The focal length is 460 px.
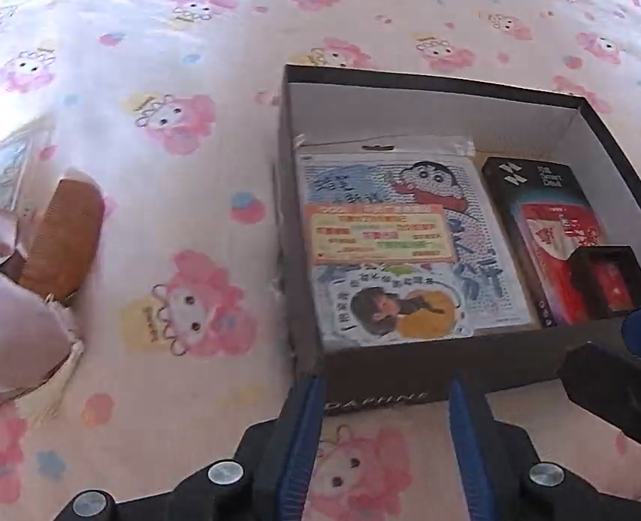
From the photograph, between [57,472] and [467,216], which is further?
[467,216]

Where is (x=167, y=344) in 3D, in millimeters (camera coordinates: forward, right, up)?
(309, -109, -58)

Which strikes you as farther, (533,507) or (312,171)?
(312,171)

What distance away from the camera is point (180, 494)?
71 mm

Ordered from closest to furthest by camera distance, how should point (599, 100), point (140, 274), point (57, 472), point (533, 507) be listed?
point (533, 507)
point (57, 472)
point (140, 274)
point (599, 100)

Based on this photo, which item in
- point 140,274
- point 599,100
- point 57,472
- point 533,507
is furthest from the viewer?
point 599,100

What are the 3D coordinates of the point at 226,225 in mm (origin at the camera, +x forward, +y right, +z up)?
(364, -75, 28)

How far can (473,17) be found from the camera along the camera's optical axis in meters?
0.63

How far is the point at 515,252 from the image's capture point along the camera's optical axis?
0.35m

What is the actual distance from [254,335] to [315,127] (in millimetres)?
183

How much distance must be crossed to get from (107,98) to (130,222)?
157 millimetres

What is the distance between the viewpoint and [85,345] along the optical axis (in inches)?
11.57

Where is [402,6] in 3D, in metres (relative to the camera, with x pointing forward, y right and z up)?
(0.605, 0.111, 0.378)

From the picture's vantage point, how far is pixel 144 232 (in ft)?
1.14

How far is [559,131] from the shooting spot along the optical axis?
0.42m

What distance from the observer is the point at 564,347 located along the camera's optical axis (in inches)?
10.15

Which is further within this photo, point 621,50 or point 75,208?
point 621,50

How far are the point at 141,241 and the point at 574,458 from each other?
1.206 ft

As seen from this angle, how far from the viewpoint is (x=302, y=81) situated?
348 mm

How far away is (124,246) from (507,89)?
349 millimetres

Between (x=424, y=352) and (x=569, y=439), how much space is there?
6.65 inches

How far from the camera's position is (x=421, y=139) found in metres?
0.41

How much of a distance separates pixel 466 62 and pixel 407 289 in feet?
1.28
